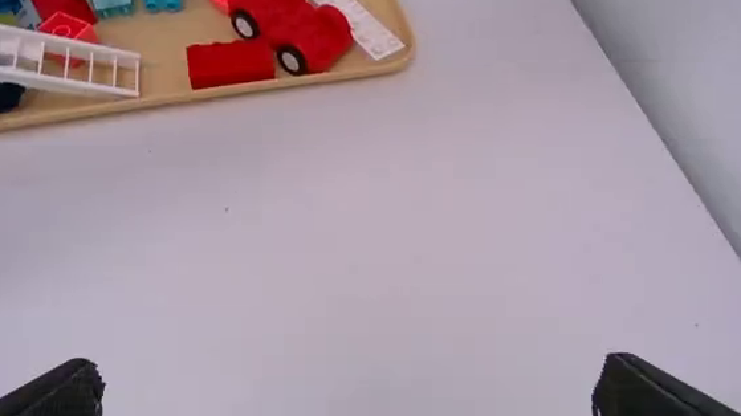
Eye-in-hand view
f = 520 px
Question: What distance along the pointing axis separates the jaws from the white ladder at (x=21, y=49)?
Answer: about 29.7 cm

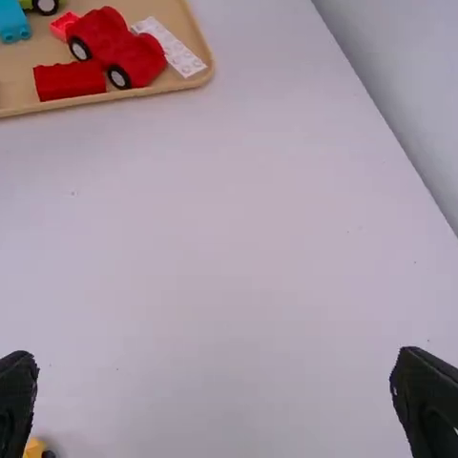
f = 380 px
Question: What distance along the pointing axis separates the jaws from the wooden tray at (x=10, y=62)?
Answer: about 34.9 cm

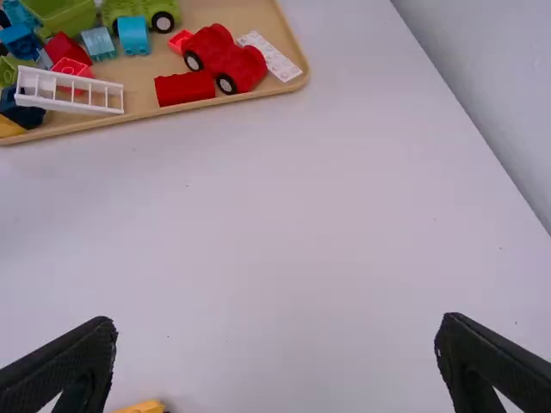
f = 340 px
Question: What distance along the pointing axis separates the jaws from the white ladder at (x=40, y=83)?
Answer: about 29.1 cm

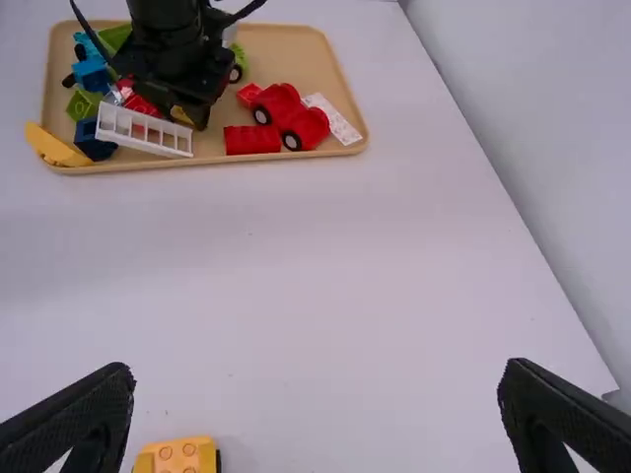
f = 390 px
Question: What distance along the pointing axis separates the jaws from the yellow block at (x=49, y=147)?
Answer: about 30.7 cm

